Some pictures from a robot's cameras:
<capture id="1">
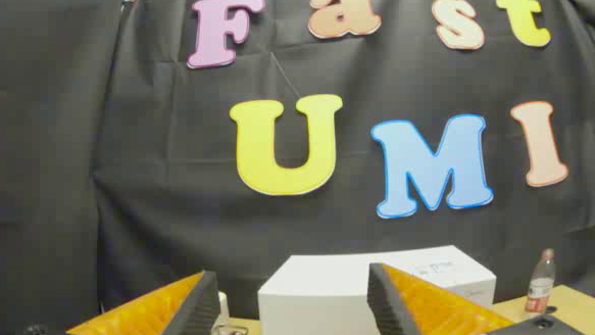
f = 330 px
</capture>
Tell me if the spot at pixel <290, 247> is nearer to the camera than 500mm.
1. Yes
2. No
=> 2. No
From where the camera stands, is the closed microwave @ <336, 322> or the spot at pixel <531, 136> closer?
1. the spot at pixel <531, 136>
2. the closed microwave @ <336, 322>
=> 2. the closed microwave @ <336, 322>
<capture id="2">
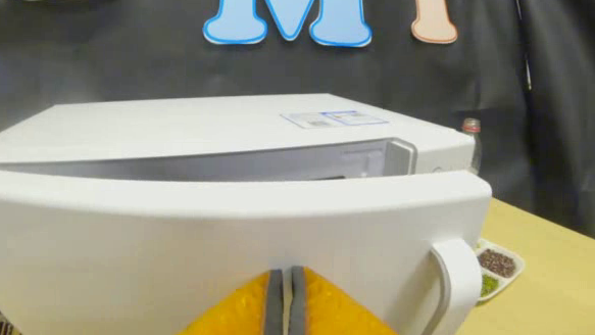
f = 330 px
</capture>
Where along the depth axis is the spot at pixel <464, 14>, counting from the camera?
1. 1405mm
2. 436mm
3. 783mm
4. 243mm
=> 3. 783mm
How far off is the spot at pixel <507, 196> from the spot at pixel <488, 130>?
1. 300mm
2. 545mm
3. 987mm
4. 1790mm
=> 1. 300mm
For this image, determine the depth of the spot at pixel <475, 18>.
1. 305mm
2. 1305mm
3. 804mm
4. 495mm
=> 3. 804mm
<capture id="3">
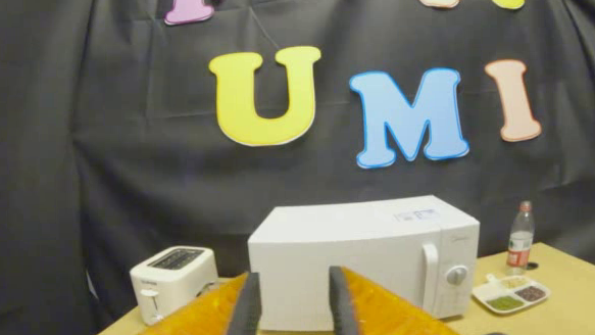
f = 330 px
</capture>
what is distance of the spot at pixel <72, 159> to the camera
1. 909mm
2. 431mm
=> 1. 909mm
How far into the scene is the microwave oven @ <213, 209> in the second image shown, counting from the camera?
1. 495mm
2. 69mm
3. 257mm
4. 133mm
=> 4. 133mm
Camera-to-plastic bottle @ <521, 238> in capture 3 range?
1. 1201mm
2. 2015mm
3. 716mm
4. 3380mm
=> 3. 716mm
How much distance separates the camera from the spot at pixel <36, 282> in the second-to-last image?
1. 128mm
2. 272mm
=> 1. 128mm
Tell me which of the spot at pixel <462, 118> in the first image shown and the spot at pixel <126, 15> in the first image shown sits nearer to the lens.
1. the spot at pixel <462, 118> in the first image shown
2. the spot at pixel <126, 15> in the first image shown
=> 1. the spot at pixel <462, 118> in the first image shown
